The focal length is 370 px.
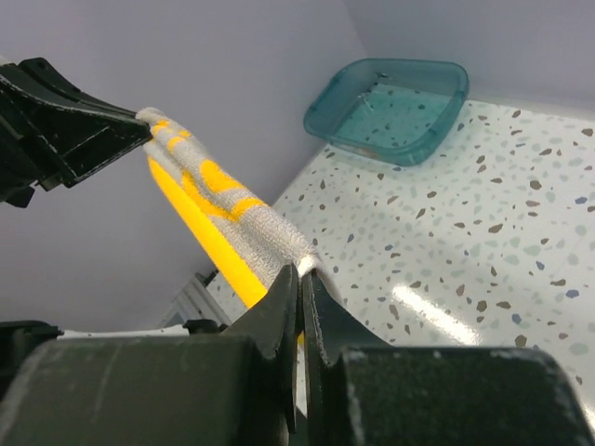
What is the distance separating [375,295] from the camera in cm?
66.5

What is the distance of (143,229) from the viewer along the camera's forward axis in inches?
32.22

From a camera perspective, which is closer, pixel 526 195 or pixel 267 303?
pixel 267 303

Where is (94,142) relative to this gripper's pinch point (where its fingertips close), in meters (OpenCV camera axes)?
(-0.175, -0.090, 0.154)

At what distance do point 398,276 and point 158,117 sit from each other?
499 millimetres

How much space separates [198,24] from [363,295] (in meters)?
0.614

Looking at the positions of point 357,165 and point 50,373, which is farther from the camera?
point 357,165

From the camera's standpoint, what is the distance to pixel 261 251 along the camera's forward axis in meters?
0.162

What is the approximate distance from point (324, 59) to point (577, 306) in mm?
750

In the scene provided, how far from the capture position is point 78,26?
1.985 ft

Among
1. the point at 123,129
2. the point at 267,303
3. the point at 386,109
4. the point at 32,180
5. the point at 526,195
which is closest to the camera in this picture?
the point at 267,303

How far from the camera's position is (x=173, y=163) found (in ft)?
0.803

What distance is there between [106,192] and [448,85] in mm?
753

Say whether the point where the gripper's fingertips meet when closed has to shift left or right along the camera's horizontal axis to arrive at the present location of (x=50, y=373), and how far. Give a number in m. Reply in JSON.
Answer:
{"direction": "left", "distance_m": 0.021}

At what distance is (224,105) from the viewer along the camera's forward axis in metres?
0.809

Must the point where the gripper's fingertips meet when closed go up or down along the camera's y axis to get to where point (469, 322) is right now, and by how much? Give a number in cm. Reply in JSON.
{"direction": "down", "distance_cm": 12.8}

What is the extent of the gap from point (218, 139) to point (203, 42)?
7.94 inches

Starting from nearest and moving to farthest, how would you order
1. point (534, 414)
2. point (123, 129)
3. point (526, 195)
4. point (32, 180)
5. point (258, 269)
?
1. point (534, 414)
2. point (258, 269)
3. point (123, 129)
4. point (32, 180)
5. point (526, 195)

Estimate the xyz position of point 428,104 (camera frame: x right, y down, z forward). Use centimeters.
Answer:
(28.4, -28.6, 83.9)

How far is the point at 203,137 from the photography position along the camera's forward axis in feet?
2.663

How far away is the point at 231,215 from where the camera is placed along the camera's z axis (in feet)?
0.597

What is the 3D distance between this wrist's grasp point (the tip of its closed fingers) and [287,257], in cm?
0.8

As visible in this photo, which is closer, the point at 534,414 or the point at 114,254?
the point at 534,414

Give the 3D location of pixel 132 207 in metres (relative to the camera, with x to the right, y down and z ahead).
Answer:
(-0.370, -0.045, 0.782)

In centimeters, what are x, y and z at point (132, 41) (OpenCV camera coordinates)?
(-31.3, -34.1, 65.8)

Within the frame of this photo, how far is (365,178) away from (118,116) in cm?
60.4

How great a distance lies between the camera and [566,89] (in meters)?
0.653
